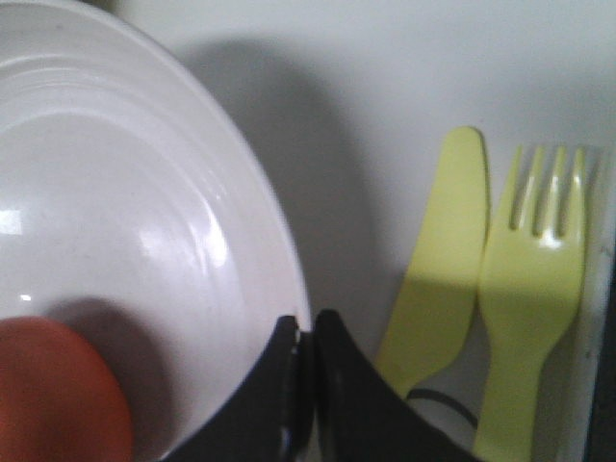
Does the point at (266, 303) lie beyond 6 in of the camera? No.
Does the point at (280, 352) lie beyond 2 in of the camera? Yes.
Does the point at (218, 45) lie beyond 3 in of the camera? Yes.
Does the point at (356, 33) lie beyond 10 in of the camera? No.
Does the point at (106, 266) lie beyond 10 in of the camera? No.
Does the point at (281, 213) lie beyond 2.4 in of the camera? Yes.
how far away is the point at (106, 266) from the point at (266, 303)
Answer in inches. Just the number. 2.3
